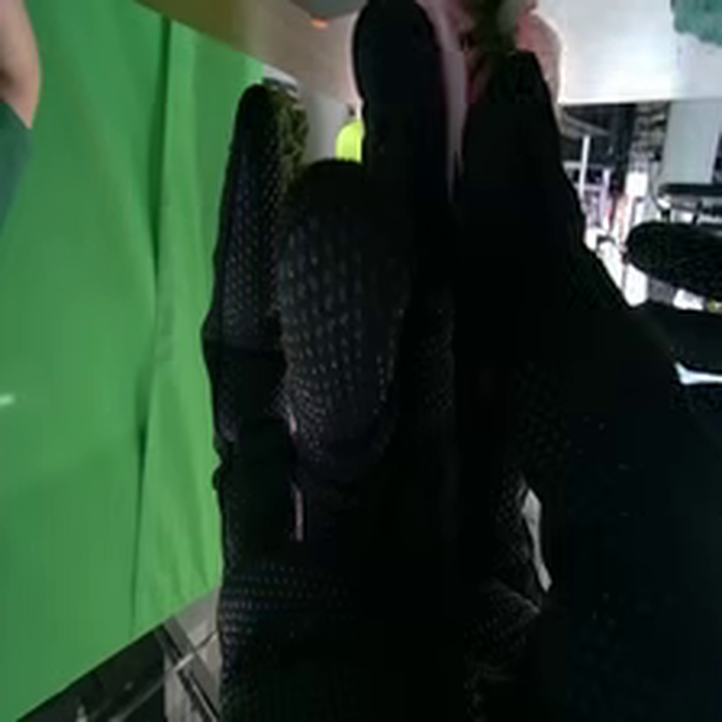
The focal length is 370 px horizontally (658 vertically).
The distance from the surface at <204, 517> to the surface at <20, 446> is fifty-nine centimetres.
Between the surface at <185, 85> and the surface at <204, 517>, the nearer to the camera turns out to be the surface at <185, 85>.
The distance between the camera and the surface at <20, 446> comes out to eighty-seven centimetres.
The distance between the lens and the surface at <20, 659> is ninety-three centimetres.
